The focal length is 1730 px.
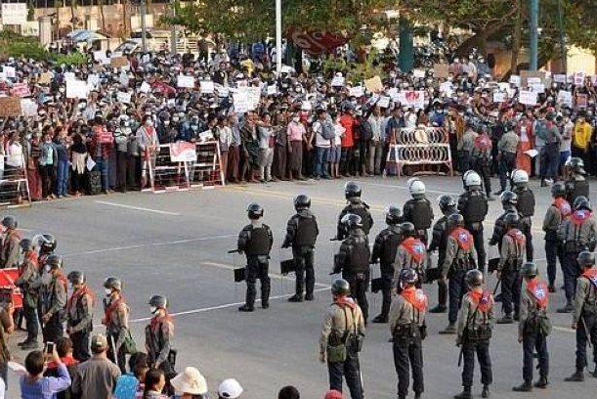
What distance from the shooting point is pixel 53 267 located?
20418 millimetres

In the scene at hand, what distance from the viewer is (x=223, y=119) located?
3653 cm

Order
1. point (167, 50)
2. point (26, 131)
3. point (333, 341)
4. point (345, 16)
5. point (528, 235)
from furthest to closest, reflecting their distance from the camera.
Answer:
point (167, 50) → point (345, 16) → point (26, 131) → point (528, 235) → point (333, 341)

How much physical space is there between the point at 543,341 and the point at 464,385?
107cm

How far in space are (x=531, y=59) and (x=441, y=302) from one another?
25451 mm

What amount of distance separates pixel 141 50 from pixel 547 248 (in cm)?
4395

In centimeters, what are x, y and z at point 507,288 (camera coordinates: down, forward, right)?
(118, 2294, 279)

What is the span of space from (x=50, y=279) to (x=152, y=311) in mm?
3119

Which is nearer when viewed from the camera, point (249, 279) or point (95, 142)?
point (249, 279)

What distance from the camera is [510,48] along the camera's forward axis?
188 ft

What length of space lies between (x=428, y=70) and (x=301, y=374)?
120 feet

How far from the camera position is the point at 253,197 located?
34.3m

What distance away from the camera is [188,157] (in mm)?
35195

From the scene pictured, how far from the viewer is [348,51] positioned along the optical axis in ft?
189

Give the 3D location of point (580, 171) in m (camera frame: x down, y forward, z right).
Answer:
(-0.44, 27.03, 4.43)

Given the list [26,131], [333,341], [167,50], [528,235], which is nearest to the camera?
[333,341]

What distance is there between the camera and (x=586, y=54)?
61.4m

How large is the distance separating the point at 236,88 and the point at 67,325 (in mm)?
20140

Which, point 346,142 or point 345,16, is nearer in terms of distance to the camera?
point 346,142

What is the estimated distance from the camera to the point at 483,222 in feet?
91.3

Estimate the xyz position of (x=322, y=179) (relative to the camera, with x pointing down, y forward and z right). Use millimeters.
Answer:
(-425, 36743, 519)

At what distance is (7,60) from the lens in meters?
61.3
